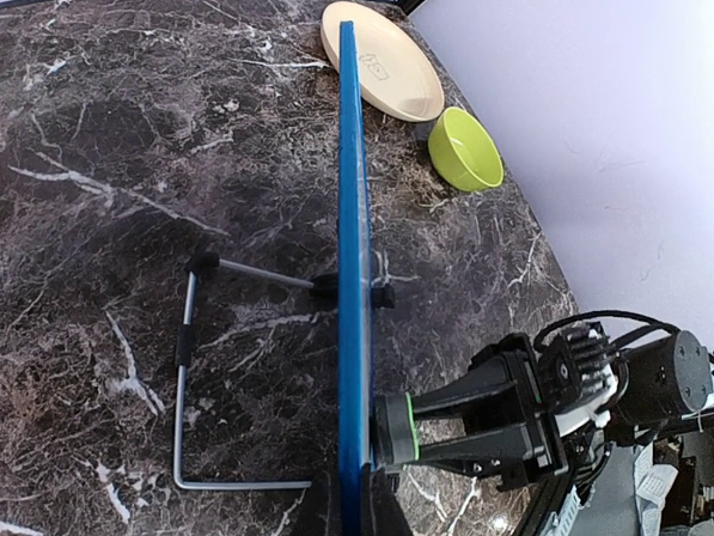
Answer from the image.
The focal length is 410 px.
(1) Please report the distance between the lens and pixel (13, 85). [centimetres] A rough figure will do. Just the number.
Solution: 21
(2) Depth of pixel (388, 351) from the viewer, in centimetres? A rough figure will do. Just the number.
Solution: 35
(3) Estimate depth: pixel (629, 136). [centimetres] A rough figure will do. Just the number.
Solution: 56
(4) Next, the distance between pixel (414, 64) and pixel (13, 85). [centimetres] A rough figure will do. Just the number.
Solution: 49
